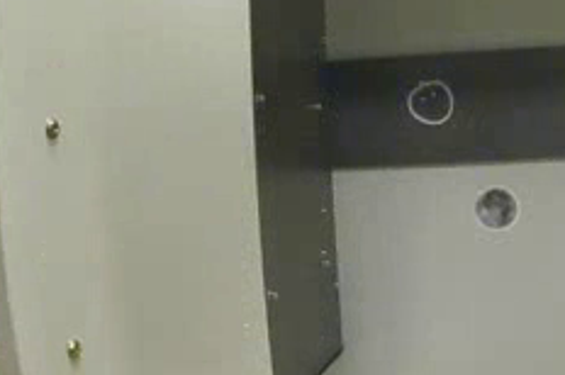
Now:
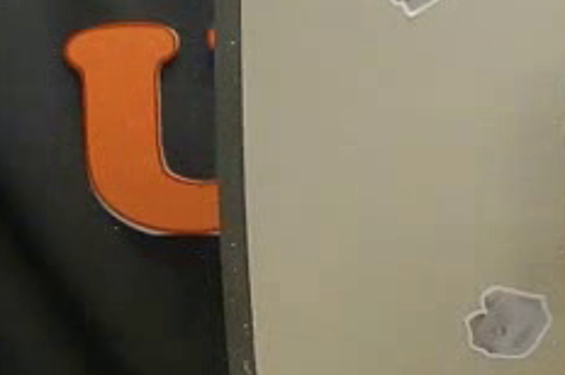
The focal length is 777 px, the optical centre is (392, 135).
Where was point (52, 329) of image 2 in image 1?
hidden
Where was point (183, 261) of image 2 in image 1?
hidden
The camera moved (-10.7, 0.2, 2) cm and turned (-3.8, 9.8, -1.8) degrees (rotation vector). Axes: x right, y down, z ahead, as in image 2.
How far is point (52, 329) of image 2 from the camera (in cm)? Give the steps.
In image 1: hidden, so can't triangulate
Depth ~ 98.6 cm
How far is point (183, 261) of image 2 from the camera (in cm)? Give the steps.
In image 1: hidden, so can't triangulate
Depth ~ 98.9 cm
